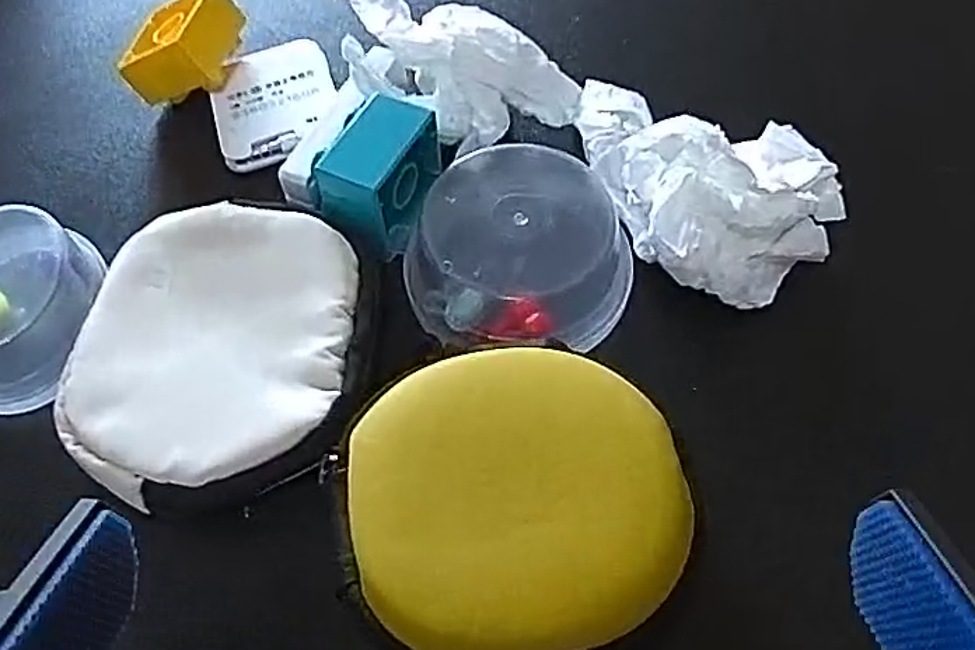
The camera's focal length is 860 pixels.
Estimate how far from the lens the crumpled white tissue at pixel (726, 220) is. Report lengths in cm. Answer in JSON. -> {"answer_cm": 21.2}
